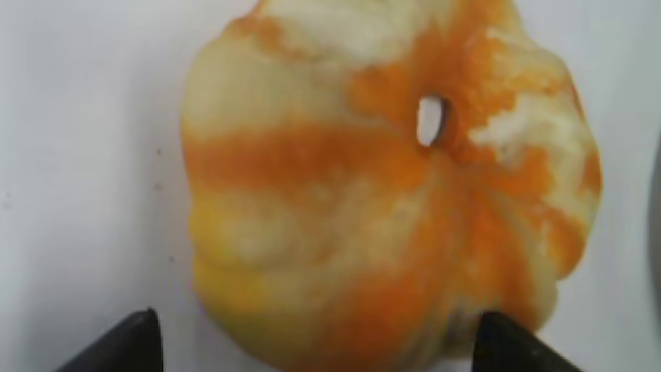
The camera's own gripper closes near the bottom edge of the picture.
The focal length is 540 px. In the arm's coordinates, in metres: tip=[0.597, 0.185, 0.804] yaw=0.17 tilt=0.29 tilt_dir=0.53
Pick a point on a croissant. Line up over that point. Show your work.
Croissant: at (383, 181)
Where the gripper would land: (301, 328)
Gap right in the picture ≈ 0.009 m
Gap up in the picture ≈ 0.041 m
Picture right, in the arm's axes = (cos(yaw), sin(yaw)) = (cos(0.17), sin(0.17)) = (0.986, 0.169)
Picture up, in the arm's axes = (-sin(yaw), cos(yaw)) = (-0.169, 0.986)
Move = gap right × picture right + gap up × picture up = 0.009 × (0.986, 0.169) + 0.041 × (-0.169, 0.986) = (0.002, 0.042) m
Target = tip + move = (0.597, 0.185) + (0.002, 0.042) = (0.599, 0.227) m
Distance to move = √(0.002² + 0.042²) = 0.042 m
Lined up before moving (within 0.02 m)? 0.042 ≥ 0.02, so no
